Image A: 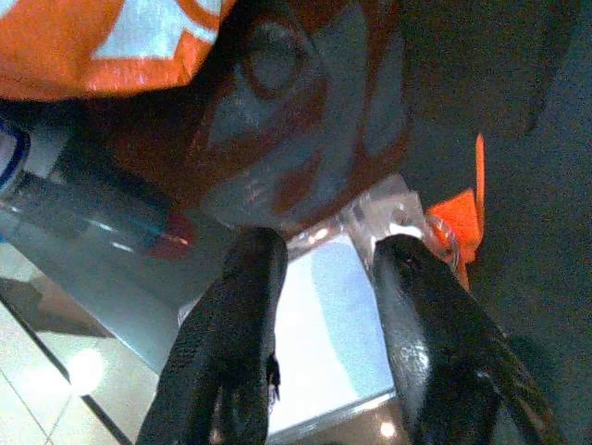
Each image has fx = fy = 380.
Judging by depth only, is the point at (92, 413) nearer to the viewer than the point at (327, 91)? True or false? False
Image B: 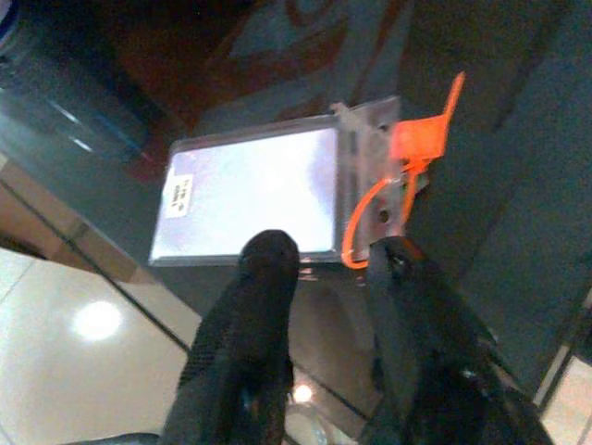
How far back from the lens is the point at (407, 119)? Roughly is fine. I'd say 0.16 m.
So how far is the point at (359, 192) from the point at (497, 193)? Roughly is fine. Approximately 0.05 m.
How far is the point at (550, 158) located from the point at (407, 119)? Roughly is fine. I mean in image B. Roughly 0.05 m.
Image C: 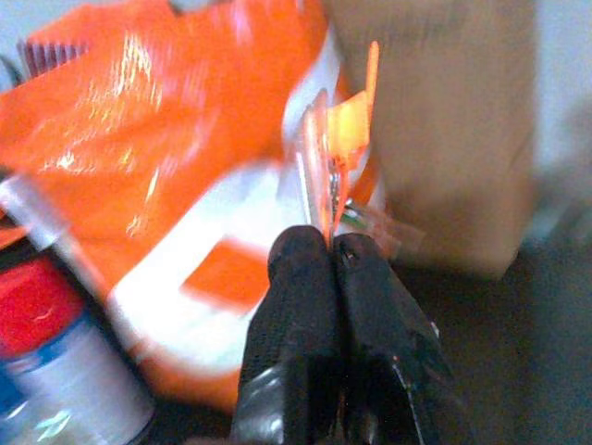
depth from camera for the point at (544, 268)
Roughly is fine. Looks like 0.42 m.
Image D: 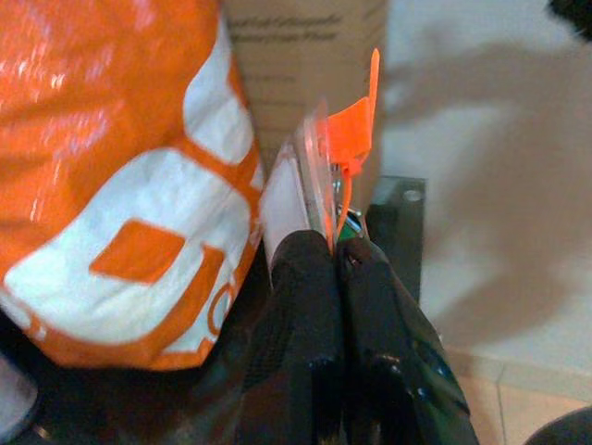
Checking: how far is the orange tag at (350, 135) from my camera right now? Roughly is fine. Depth: 0.12 m.
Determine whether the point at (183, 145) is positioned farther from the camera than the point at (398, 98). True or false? False
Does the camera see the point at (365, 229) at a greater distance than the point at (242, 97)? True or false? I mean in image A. False
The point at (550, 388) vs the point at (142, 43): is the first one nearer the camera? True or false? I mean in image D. False
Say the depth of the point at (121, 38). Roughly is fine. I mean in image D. It's roughly 0.26 m from the lens.
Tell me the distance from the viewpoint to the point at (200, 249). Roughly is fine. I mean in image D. Maybe 0.36 m.
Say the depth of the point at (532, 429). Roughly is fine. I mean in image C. That's 0.28 m.
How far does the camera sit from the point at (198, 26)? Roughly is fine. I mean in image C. 0.25 m or so.
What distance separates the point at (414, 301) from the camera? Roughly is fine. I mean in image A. Its depth is about 0.07 m.
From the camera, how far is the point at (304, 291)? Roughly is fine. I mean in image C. It's roughly 0.07 m from the lens.
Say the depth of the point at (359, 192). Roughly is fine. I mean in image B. Roughly 0.13 m from the viewpoint.
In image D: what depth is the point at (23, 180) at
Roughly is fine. Estimated at 0.24 m.
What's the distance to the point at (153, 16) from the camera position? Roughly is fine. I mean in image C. I'd estimate 0.23 m.
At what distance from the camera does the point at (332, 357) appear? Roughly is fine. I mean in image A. The camera is 0.11 m from the point at (332, 357).
